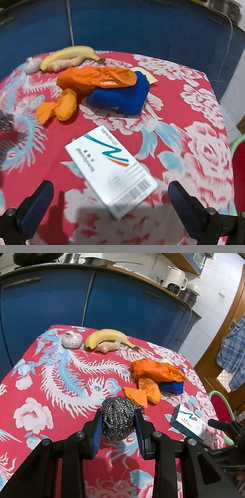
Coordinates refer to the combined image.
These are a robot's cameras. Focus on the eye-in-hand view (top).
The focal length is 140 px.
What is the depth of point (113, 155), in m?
0.135
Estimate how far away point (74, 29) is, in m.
0.402
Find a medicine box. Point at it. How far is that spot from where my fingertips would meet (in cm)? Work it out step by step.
Where the fingertips would meet: at (113, 180), depth ≈ 12.9 cm
Medicine box: at (112, 173), depth ≈ 12.5 cm
Ahead = object depth - fingertip depth = 12.5 - 12.9 = -0.4 cm
Right of the fingertips ≈ -0.1 cm
Down from the fingertips ≈ -0.8 cm
Total distance = √(ahead² + right² + down²) = √((-0.4)² + (-0.1)² + (-0.8)²) = 0.9 cm
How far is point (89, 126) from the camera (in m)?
0.182
